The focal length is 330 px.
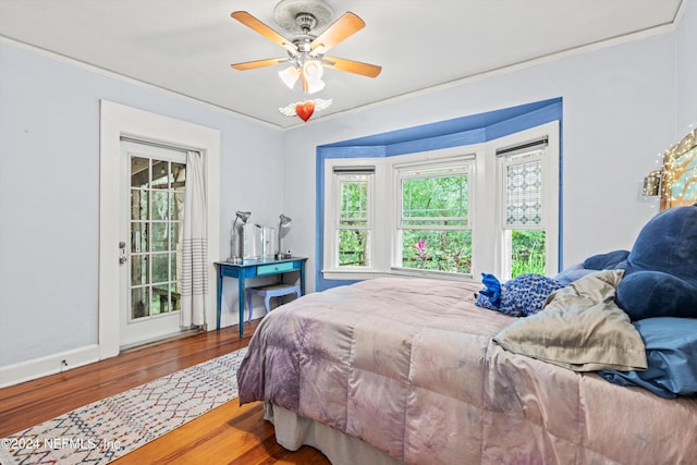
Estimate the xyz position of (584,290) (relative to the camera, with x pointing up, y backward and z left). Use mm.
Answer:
(-238, -1378, -970)

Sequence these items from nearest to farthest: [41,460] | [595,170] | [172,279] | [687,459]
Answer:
[687,459] → [41,460] → [595,170] → [172,279]

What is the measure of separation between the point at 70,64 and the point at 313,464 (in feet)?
11.4

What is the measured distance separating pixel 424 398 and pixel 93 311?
9.83 ft

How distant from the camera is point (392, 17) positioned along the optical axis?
2.19 meters

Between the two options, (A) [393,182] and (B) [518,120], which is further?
(A) [393,182]

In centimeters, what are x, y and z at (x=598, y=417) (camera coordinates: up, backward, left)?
(-55, -100, -74)

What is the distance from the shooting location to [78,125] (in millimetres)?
2824

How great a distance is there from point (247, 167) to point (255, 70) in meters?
1.47

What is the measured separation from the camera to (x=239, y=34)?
2369 mm

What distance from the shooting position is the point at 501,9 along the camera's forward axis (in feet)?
6.91

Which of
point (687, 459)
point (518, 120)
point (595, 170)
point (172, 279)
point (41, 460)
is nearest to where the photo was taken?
point (687, 459)

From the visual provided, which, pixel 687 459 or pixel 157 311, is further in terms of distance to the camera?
pixel 157 311

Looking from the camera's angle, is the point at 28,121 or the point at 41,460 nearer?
the point at 41,460

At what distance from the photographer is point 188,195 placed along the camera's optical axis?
369cm

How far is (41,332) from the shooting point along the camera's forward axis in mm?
2648

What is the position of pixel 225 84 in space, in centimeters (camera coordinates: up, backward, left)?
(143, -322, 118)

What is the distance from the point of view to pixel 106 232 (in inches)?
118

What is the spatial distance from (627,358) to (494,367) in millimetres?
384

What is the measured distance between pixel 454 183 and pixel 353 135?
1286mm

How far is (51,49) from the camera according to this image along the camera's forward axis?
2596mm

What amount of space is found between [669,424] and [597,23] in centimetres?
247

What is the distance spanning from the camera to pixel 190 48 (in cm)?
257
